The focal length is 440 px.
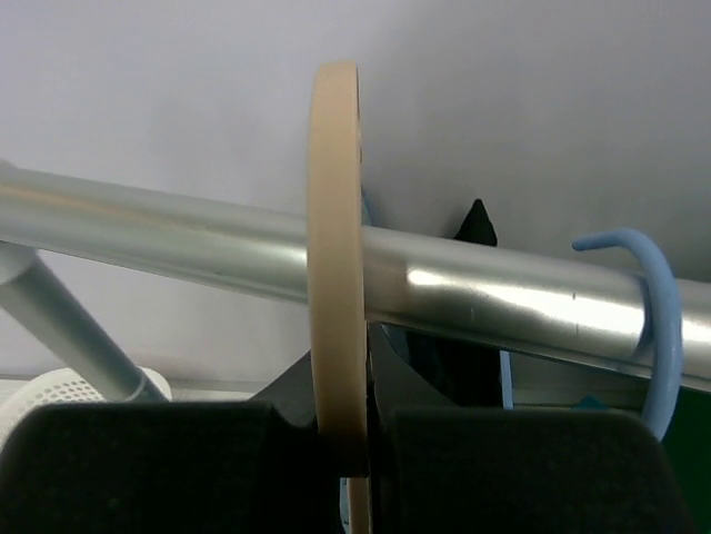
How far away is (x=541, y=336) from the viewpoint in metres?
0.079

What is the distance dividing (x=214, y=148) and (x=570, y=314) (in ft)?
1.036

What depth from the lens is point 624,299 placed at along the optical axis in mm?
78

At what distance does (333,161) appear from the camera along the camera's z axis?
0.068m

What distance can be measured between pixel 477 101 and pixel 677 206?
194 millimetres

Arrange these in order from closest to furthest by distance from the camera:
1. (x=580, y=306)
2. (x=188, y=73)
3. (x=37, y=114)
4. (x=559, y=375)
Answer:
(x=580, y=306) → (x=188, y=73) → (x=37, y=114) → (x=559, y=375)

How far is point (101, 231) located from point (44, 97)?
0.996ft

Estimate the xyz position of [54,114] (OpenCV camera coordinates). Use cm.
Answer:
(-22.9, -11.7, 32.2)

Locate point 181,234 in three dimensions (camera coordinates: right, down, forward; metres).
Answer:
(-0.037, -0.007, 0.090)

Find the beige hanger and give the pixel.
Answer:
(337, 278)

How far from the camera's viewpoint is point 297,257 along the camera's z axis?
85 mm

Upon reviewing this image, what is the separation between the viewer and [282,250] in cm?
8.6

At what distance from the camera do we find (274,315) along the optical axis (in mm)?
508

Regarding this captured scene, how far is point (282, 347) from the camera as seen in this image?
565 millimetres

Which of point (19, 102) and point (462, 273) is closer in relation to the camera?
point (462, 273)

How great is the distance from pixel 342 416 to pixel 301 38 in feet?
0.866

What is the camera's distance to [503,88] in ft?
0.930

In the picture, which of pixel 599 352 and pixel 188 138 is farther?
pixel 188 138
